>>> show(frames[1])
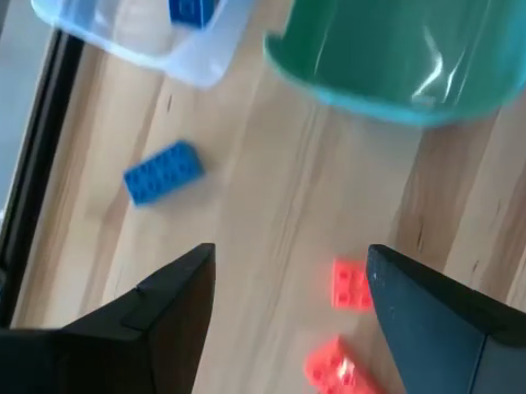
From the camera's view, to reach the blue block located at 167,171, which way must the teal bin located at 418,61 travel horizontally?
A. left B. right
A.
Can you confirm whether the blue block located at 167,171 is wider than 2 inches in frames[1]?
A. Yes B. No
B.
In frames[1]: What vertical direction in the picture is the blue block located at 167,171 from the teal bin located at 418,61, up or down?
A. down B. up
A.
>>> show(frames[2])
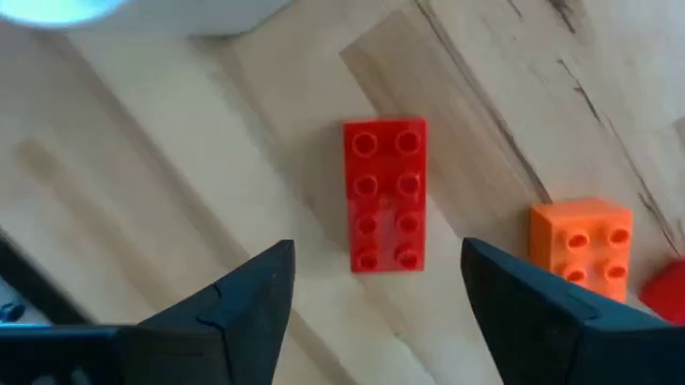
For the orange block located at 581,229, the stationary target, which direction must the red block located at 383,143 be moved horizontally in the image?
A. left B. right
B.
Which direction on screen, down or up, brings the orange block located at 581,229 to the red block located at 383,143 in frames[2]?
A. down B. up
B.
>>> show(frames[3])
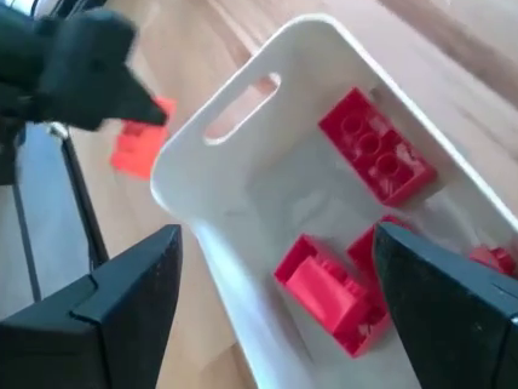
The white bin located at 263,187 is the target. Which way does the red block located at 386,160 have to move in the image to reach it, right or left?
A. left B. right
A.
